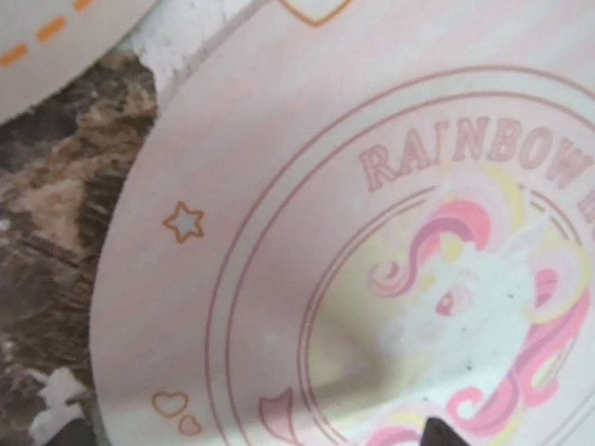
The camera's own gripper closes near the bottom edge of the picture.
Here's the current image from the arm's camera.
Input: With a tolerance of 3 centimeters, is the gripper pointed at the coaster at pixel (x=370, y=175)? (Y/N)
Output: N.
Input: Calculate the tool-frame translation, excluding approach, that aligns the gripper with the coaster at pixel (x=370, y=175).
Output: Right by 2.5 centimeters, then up by 5.8 centimeters.
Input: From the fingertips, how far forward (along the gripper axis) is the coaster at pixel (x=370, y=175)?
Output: 1.8 centimeters.
